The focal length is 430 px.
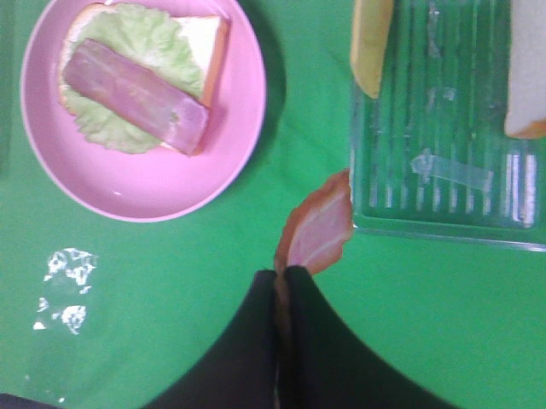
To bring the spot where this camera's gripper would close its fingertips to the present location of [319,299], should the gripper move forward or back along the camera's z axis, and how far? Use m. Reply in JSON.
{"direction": "back", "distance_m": 0.023}

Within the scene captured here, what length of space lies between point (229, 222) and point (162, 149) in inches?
3.29

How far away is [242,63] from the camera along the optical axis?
1.105ft

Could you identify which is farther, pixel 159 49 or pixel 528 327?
pixel 159 49

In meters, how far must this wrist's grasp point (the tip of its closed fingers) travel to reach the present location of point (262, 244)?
0.22

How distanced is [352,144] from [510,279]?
146mm

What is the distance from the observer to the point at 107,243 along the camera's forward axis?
1.237ft

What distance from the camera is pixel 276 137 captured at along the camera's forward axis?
0.34 m

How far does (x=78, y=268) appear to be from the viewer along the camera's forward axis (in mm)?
384

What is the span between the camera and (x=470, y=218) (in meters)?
0.31

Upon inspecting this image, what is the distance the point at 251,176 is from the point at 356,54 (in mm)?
137

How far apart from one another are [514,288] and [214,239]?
225 mm

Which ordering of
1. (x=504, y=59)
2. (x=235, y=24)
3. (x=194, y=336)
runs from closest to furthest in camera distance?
(x=504, y=59), (x=235, y=24), (x=194, y=336)

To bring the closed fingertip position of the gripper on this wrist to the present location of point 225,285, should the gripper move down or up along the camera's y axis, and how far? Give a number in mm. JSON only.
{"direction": "down", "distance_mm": 48}

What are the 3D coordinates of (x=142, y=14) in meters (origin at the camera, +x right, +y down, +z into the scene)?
(-0.102, -0.137, 0.337)

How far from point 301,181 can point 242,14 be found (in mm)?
130

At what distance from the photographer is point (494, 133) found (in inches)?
11.93

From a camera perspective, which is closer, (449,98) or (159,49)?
(449,98)

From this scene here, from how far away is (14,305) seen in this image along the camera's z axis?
40.1 cm

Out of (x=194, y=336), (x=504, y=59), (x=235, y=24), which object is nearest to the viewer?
(x=504, y=59)

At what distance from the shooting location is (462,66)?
308mm

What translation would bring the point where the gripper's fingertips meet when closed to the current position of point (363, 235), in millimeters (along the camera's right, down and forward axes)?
(69, 4, 205)

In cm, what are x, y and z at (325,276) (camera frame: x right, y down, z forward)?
(4.1, 6.8, 33.3)

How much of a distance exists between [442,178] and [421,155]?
22 mm

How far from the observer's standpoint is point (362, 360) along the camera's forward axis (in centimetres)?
7.4

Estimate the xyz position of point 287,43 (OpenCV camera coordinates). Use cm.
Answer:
(1.2, -11.5, 33.7)
